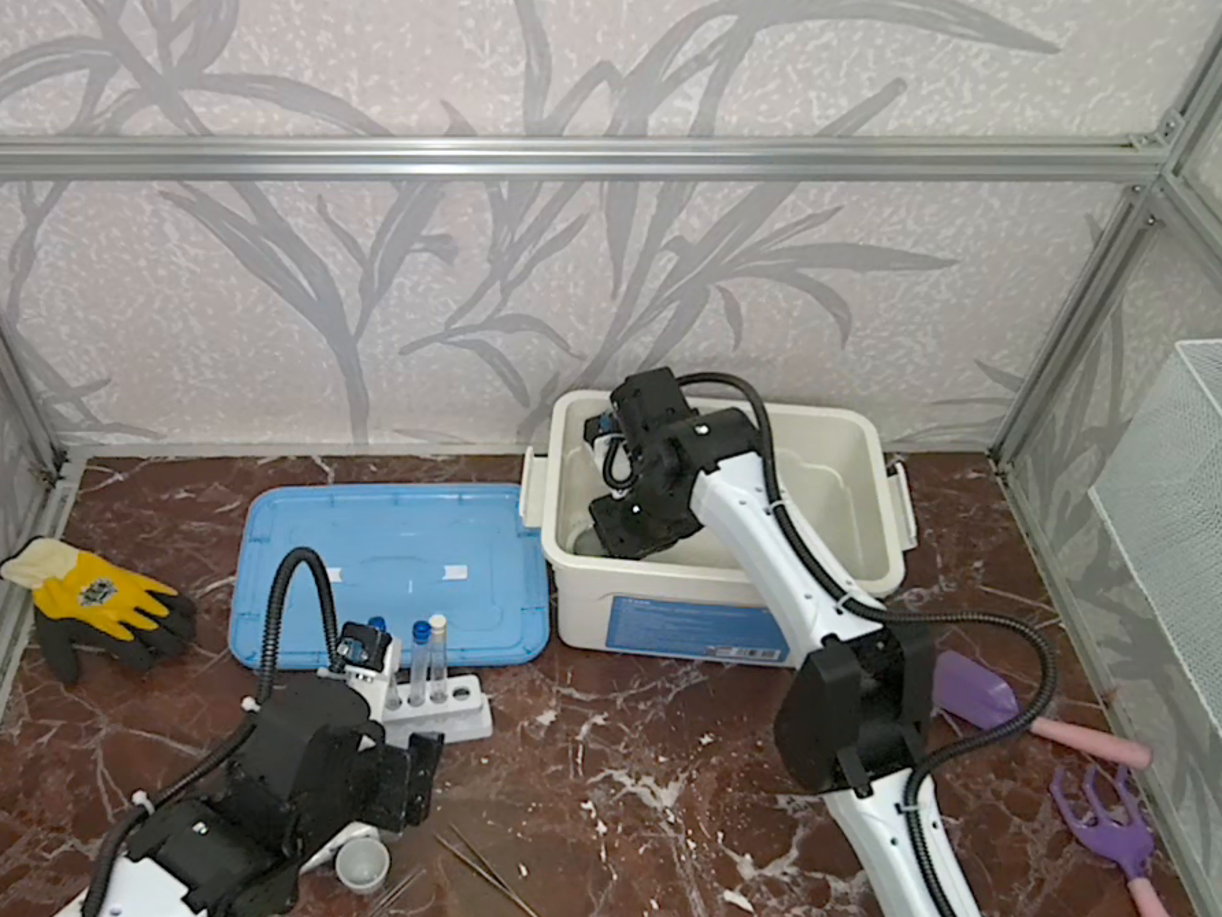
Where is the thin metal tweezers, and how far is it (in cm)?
(480, 864), 90.3 cm
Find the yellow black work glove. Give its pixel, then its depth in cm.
(85, 607), 107.0 cm
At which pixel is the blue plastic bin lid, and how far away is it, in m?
(474, 558), 1.135 m
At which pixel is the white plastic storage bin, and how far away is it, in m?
(854, 503), 1.040 m
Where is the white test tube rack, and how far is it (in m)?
(454, 707), 0.973 m
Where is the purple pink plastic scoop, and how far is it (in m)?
(984, 699), 1.019 m
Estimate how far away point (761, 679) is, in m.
1.036
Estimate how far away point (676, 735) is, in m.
1.004
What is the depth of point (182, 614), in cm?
109.0
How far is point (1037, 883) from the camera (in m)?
0.906
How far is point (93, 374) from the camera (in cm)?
120.1
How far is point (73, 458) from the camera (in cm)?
127.4
